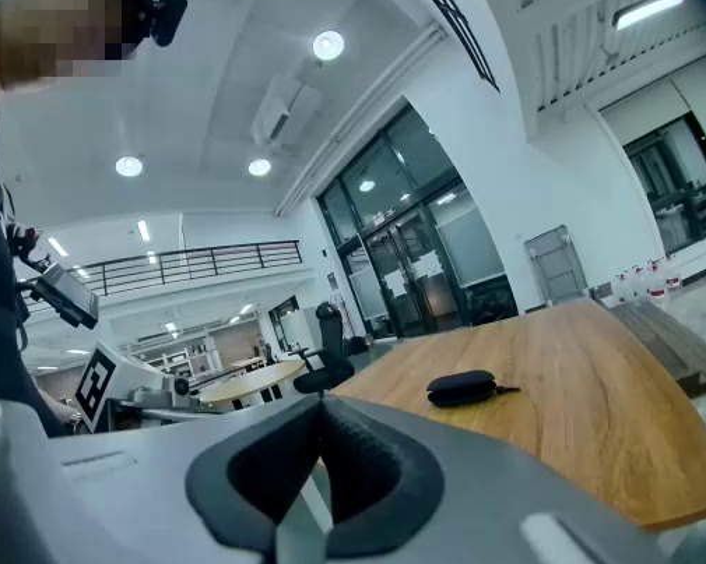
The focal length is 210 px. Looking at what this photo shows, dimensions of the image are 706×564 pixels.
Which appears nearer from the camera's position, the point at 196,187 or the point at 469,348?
the point at 469,348

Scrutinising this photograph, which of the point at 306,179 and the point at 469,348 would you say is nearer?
the point at 469,348

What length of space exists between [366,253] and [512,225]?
2748 mm

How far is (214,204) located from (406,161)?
427.8 centimetres

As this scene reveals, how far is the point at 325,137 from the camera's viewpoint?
12.858 feet

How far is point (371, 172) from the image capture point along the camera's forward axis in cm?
422.0

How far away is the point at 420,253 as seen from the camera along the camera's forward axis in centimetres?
388.1

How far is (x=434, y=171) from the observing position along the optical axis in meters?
3.385

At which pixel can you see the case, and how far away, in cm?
(463,387), 40.7 cm

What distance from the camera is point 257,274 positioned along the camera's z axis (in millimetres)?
4484

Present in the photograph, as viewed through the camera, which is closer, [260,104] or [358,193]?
[260,104]

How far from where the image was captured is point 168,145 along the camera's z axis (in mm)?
2494

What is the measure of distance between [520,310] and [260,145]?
17.321 feet

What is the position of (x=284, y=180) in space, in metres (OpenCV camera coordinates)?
(-1.641, -2.543, 4.824)

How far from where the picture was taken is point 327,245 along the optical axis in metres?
4.993

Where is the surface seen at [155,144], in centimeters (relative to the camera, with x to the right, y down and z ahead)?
(-319.6, -241.3, 230.0)

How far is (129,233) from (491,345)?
18.155ft

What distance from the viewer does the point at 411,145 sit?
11.625ft
